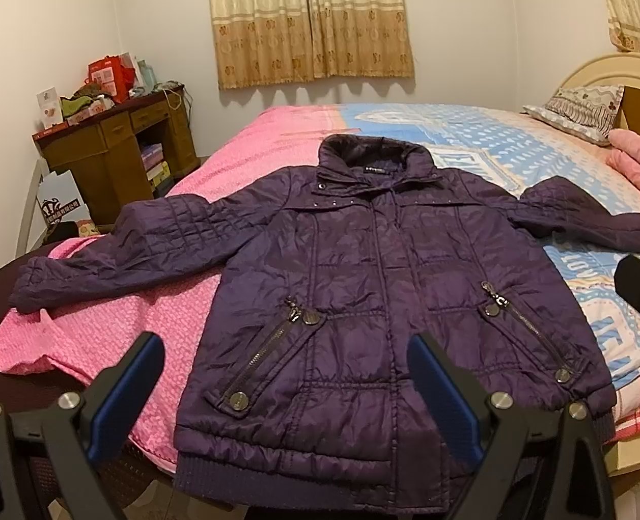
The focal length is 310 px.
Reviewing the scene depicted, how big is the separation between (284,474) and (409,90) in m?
2.398

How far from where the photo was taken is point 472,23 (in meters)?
1.609

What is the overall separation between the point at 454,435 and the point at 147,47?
2.883 metres

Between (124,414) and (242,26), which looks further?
(242,26)

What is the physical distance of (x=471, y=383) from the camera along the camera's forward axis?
3.15 inches

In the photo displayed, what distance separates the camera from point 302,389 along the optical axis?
0.676 ft

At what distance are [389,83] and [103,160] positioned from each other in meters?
1.961

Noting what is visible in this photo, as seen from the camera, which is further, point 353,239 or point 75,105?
point 75,105

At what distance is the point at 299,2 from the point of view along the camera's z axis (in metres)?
1.646

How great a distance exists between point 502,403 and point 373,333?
0.179m

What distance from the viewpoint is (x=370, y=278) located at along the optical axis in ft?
0.989

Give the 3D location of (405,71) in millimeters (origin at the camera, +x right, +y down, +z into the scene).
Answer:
(653, -1342, 1904)

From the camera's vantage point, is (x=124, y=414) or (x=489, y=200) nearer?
(x=124, y=414)

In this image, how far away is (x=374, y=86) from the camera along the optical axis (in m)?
2.022

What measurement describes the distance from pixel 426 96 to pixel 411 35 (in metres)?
0.477

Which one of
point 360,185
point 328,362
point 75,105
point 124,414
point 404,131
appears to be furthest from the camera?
point 75,105

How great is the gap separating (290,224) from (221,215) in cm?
9.1

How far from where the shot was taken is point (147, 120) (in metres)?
1.651

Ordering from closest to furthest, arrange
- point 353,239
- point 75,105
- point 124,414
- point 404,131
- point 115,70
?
1. point 124,414
2. point 353,239
3. point 404,131
4. point 75,105
5. point 115,70

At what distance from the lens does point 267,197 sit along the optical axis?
1.330 ft

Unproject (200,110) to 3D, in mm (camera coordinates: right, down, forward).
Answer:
(-937, -1210, 2181)

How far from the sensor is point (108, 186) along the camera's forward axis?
139.5cm

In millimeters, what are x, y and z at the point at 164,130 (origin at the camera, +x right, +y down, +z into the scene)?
(-1113, -949, 1923)
